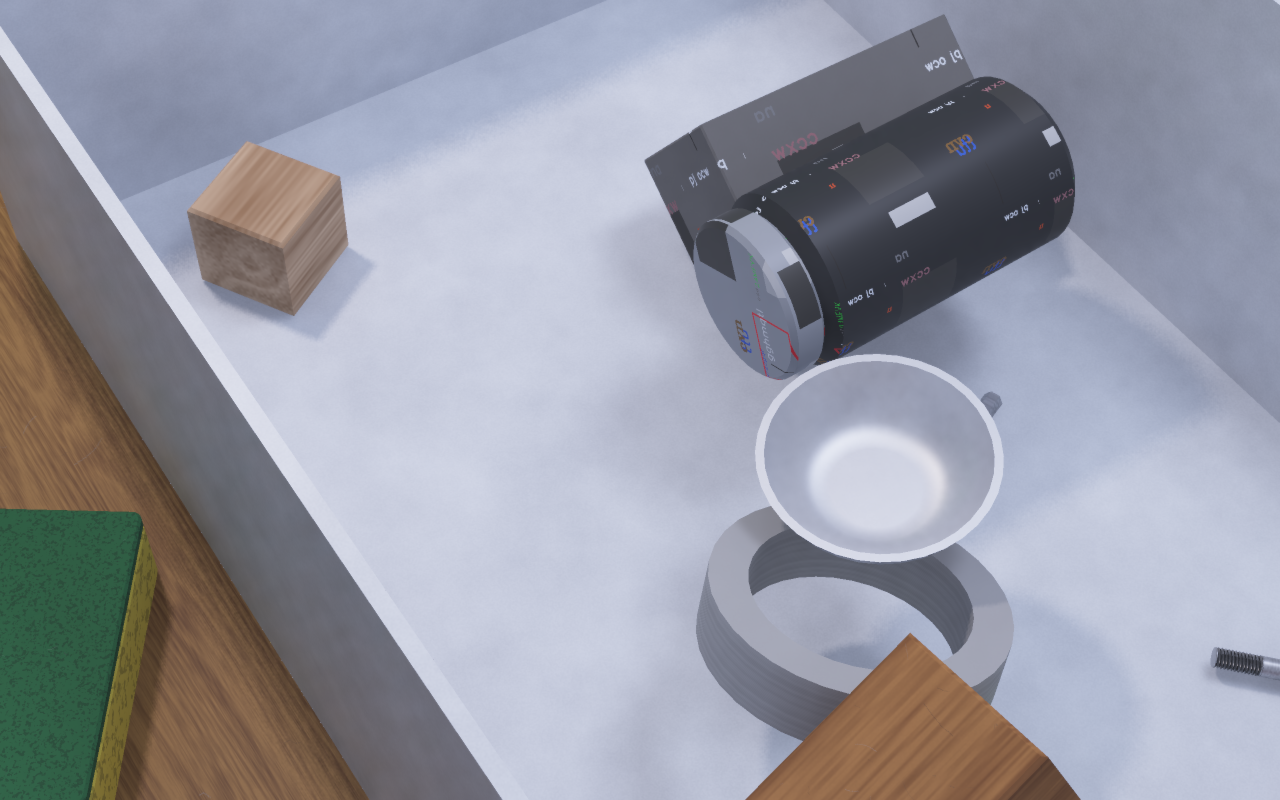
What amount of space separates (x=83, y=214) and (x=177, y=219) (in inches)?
7.32

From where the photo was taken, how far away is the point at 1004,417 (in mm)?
736

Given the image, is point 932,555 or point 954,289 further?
point 954,289

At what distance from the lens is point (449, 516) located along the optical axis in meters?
0.69

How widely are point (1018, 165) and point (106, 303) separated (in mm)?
336

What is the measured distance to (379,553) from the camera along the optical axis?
68.2cm

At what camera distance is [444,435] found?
2.352 ft

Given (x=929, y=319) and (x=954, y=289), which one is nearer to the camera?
(x=954, y=289)

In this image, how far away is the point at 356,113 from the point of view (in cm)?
82.5

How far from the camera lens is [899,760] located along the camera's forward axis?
0.50 metres

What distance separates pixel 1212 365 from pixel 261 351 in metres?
0.40

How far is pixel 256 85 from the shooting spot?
2.574 ft

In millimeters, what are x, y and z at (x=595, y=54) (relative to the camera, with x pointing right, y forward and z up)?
(-21, 856, 165)

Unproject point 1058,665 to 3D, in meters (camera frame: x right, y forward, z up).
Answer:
(0.156, 0.667, -0.099)

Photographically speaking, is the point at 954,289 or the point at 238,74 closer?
the point at 954,289

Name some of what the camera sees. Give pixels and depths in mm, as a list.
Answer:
- bowl (879, 458): 634 mm
- bolt (1246, 663): 659 mm

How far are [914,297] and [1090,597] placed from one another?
13.6cm

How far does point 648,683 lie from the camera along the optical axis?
65.4cm
